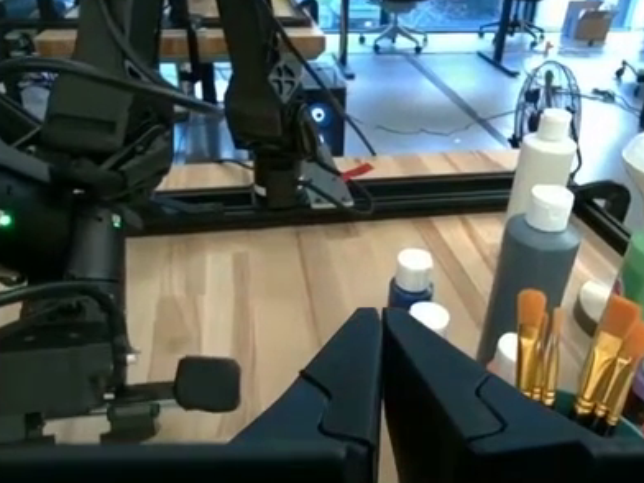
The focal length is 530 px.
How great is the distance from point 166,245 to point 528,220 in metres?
0.38

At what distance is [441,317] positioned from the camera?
0.34 meters

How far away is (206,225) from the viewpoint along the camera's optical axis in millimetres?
604

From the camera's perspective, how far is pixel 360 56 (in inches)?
175.38

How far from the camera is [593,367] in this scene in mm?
245

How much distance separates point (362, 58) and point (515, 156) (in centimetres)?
386.4

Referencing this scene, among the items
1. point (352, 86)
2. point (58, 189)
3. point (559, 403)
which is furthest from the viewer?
point (352, 86)

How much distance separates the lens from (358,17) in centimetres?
431.2

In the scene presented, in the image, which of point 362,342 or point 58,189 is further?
point 58,189

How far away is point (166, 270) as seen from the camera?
21.42 inches

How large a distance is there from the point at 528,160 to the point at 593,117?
10.810ft

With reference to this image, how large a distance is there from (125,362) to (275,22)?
13.24 inches

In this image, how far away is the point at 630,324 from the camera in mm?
236

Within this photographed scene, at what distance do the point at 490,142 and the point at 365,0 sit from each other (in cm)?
198.4

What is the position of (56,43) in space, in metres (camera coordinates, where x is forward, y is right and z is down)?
(1.394, -0.682, -0.510)

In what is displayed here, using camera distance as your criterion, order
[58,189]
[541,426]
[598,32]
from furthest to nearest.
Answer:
1. [598,32]
2. [58,189]
3. [541,426]

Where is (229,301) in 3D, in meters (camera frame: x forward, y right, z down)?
(0.504, -0.086, 0.056)

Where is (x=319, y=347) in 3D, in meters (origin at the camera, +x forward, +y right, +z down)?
(0.454, -0.002, 0.090)

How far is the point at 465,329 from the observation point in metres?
0.47

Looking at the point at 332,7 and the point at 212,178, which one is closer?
the point at 212,178

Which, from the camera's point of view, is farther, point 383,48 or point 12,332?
point 383,48

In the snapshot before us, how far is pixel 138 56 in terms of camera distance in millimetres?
331

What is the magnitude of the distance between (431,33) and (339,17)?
897mm
